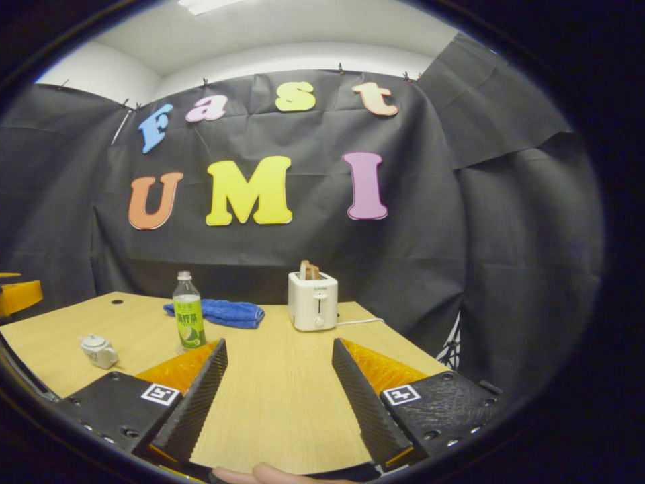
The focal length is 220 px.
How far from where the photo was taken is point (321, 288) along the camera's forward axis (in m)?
0.545

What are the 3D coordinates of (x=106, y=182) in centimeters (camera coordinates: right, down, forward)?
(-128.0, -44.4, 76.1)

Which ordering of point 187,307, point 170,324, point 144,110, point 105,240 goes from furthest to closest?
point 144,110 > point 105,240 > point 170,324 > point 187,307

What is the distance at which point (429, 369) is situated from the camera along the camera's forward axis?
1.025 feet

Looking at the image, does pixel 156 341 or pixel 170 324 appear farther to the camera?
pixel 170 324

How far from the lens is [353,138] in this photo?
32.17 inches

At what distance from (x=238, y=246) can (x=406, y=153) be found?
0.801 meters

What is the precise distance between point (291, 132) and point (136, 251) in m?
0.964

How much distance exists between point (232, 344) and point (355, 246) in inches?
21.43

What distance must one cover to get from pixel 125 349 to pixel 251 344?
0.324m

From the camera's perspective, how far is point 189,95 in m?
0.855

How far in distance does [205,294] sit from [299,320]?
46.3 cm

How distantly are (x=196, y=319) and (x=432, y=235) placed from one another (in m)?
0.809

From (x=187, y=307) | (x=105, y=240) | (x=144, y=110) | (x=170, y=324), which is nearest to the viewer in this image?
(x=187, y=307)

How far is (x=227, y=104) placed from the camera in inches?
33.50

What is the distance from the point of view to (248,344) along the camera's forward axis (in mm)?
448

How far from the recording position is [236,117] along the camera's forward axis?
2.765ft

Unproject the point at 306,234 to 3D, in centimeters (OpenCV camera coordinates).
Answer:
(-5.6, -2.9, 77.5)

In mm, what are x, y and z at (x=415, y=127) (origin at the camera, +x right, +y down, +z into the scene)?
(444, -572, 776)

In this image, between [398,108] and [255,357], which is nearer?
[255,357]

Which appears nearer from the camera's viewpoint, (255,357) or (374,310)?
(255,357)

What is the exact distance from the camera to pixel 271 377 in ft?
1.042

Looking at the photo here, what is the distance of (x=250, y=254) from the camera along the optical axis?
2.532 ft
